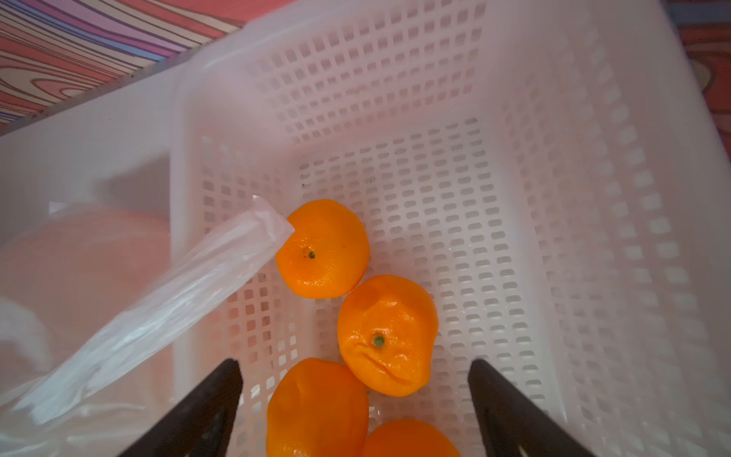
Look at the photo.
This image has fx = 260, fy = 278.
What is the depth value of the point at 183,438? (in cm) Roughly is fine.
approximately 6 centimetres
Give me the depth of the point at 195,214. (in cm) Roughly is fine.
approximately 17 centimetres
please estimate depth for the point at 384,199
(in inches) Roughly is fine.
approximately 9 inches
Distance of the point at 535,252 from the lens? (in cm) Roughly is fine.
approximately 19 centimetres
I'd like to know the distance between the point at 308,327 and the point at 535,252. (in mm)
approximately 198 millimetres
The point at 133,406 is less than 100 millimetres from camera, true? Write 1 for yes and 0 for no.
0
